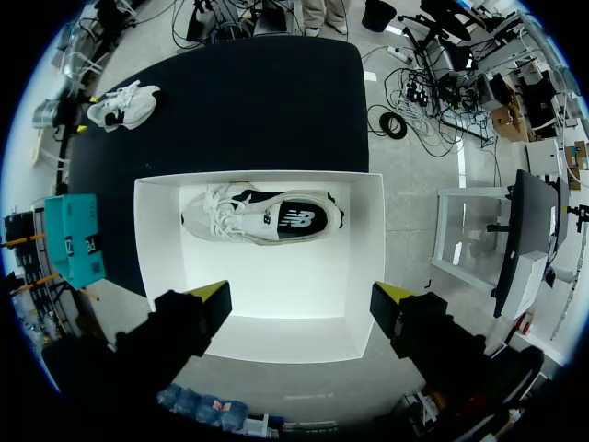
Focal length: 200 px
### How far back is the surface at 409,84 relative to the surface at 194,261, as seen by the camera?
Roughly 668 mm.

### How far back is the surface at 462,180 relative to the surface at 301,95, as seen by the camera?
Roughly 779 mm.

### How far back is the surface at 422,235 relative to the surface at 329,261, as seen by the camera?
Roughly 782 mm.

### Estimate the distance from the camera to the surface at 309,262.
Roughly 381 mm.

### Say how far the surface at 194,261 is from the surface at 329,261.
Roughly 293 mm.

### How much is the distance from the surface at 301,95 to the surface at 309,262?
Roughly 350 mm.

### Let me check the distance from the surface at 422,235 to the surface at 409,84.
Roughly 1156 mm.

